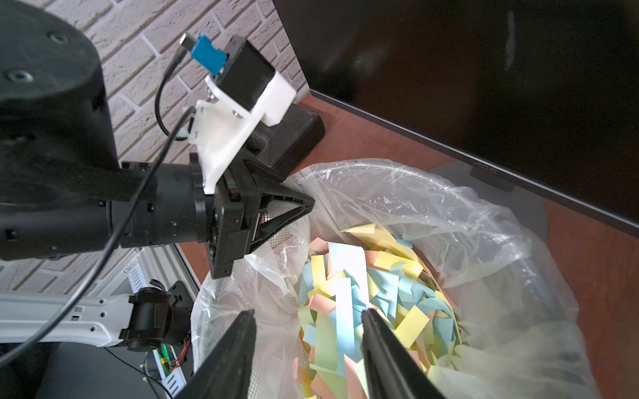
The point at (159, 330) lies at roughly 0.408m from the camera.
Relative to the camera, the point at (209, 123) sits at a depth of 0.155m.
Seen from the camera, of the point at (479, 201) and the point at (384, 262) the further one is the point at (384, 262).
